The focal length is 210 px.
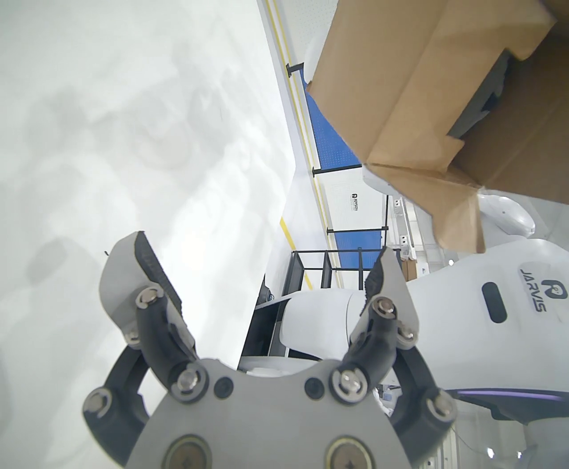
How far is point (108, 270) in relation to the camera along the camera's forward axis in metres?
0.078

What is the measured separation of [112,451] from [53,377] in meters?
0.132

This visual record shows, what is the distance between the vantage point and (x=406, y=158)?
0.331 feet

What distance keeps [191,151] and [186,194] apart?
58 millimetres

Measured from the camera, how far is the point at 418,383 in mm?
67

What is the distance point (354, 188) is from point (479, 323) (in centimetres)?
347.2

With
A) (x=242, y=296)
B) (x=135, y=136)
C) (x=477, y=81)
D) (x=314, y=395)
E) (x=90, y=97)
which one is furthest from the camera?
(x=242, y=296)

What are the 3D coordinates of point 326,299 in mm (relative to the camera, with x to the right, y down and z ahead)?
(142, 159, 553)

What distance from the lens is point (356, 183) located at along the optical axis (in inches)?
134.89

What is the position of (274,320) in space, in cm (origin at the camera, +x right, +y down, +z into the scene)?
(0.9, 29.0, 74.4)

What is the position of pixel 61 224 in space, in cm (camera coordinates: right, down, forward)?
(-14.7, -0.9, 14.0)

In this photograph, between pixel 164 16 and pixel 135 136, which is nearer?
pixel 135 136

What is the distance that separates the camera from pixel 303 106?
293.6 cm

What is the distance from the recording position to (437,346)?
1.158 ft

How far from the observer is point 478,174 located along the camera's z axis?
116 millimetres

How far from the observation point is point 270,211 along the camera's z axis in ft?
1.679

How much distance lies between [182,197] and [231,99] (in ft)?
0.710

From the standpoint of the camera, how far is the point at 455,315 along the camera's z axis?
1.142 feet

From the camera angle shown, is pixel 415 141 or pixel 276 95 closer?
pixel 415 141

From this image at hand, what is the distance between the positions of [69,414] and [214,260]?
8.16 inches

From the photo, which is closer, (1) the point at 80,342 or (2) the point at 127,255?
(2) the point at 127,255

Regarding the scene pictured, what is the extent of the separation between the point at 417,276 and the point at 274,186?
1.740 m

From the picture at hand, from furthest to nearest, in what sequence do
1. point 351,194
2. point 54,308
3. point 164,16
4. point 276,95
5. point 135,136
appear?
1. point 351,194
2. point 276,95
3. point 164,16
4. point 135,136
5. point 54,308
